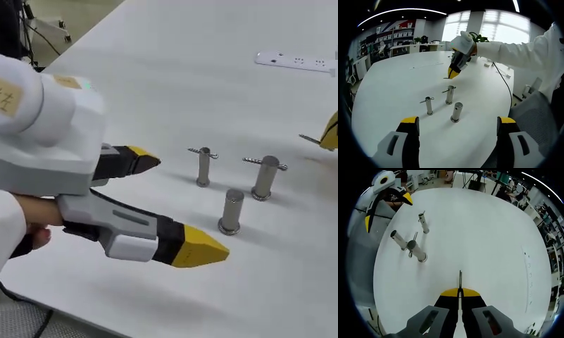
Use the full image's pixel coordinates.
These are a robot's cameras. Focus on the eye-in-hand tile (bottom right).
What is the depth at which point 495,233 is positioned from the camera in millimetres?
221

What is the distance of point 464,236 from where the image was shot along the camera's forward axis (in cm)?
20.2

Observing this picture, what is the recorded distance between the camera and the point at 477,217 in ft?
0.786

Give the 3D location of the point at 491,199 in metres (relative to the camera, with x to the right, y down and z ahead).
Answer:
(0.225, -0.362, 0.337)

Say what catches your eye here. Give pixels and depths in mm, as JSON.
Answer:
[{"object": "thin silver cotter pin", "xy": [460, 277], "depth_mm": 161}]

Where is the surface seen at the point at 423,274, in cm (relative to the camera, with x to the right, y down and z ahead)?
(-7.7, 4.3, 15.5)

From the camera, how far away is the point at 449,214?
230 mm

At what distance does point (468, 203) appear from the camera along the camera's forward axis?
0.274m

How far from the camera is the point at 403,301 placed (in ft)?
0.399

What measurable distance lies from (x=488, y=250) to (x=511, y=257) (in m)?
0.094

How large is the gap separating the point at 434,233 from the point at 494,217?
252 millimetres

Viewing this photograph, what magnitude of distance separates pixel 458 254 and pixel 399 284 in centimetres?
17.4

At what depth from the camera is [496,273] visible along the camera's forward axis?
0.569 ft

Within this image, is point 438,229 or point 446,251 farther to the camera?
point 438,229

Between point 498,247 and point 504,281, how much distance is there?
105mm

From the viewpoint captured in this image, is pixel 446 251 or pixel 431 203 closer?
pixel 446 251

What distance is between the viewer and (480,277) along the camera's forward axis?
0.545ft

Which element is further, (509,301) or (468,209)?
(468,209)
